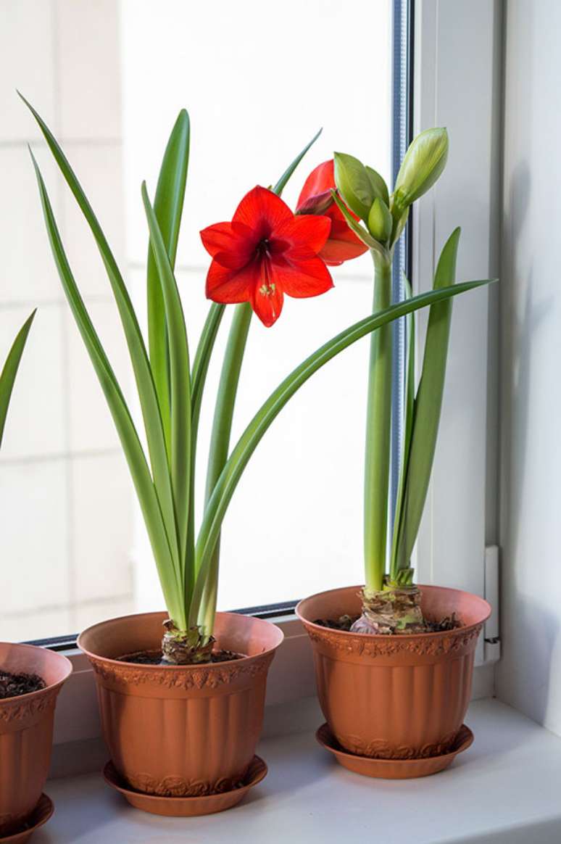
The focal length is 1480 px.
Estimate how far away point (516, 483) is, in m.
1.47
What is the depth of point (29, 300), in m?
1.32
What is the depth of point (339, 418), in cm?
149.9
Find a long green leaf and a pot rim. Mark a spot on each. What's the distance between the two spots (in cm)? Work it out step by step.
Long green leaf: pixel (130, 344), depth ≈ 121.7 cm
Pot rim: pixel (177, 667), depth ≈ 122.1 cm
Offset in the image plane ≈ 26.9 cm
Depth offset = 122.1 − 121.7 = 0.4 cm
Straight-line distance = √(offset in the image plane² + depth offset²) = √(26.9² + 0.4²) = 26.9 cm
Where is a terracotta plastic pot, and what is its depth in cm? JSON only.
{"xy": [181, 704], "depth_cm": 122.9}
